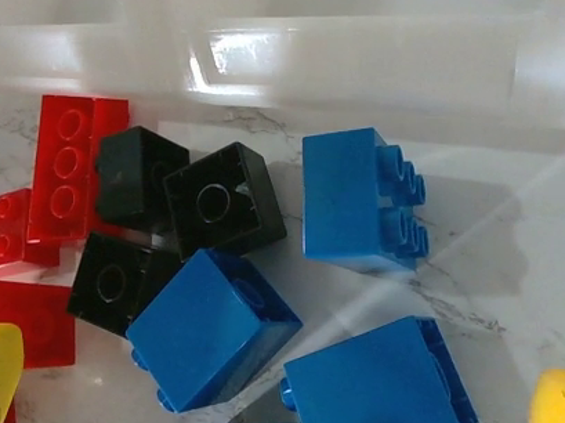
Is the pixel column number of the blue brick at (379,398) lower than that of the image's centre column?

No

Which way should I slide the picture under the crop box to centre the blue brick at (379,398), right or left?

Left

